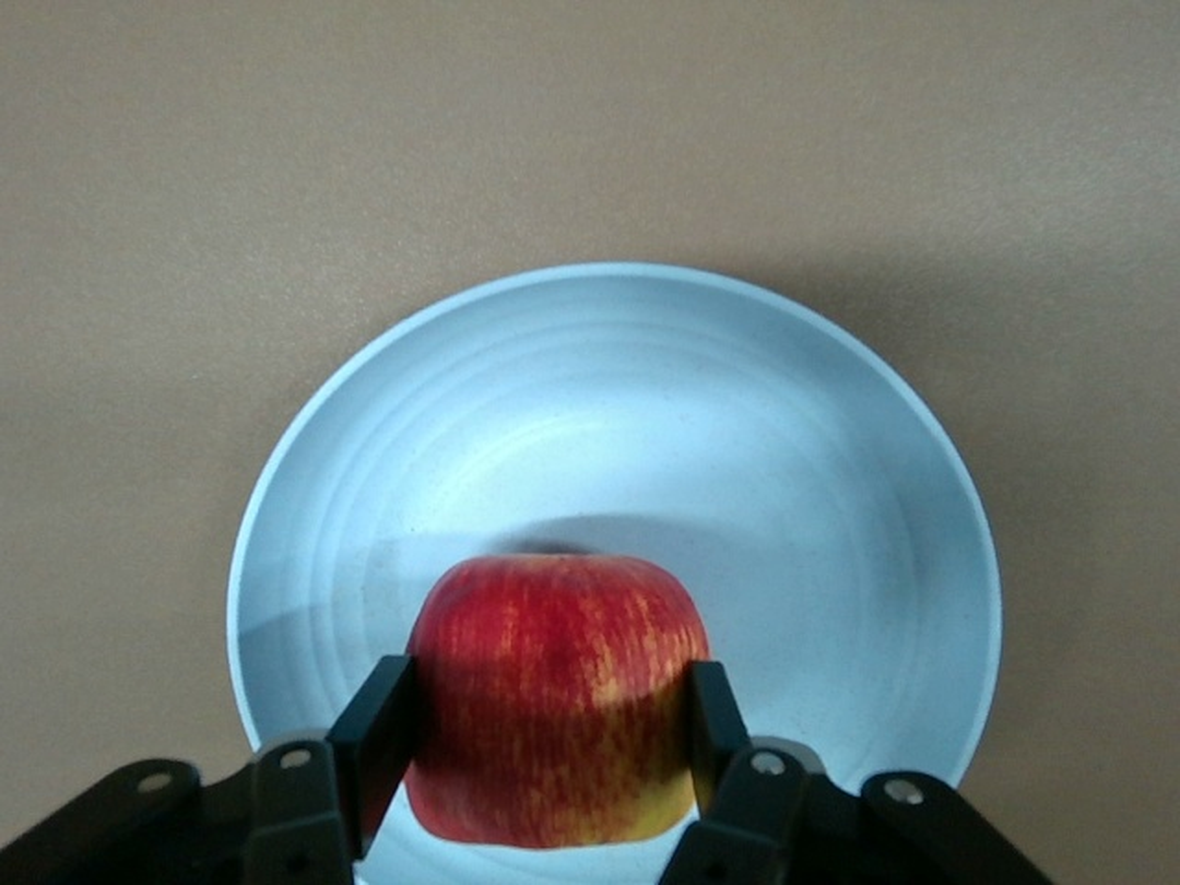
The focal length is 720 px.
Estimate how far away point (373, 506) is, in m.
0.194
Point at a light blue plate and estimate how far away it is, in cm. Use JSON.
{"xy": [609, 406], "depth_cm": 19.2}
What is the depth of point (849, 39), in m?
0.179
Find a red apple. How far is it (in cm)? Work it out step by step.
Position in the image: (555, 694)
Edges: (552, 849), (561, 555)
Span in the image = √((561 - 552)² + (849 - 555)²) = 294 px
Real span ≈ 5.8 cm
Distance = focal length × real span / span in the image = 720 × 5.8 / 294 = 14.2 cm
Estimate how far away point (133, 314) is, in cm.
19.5
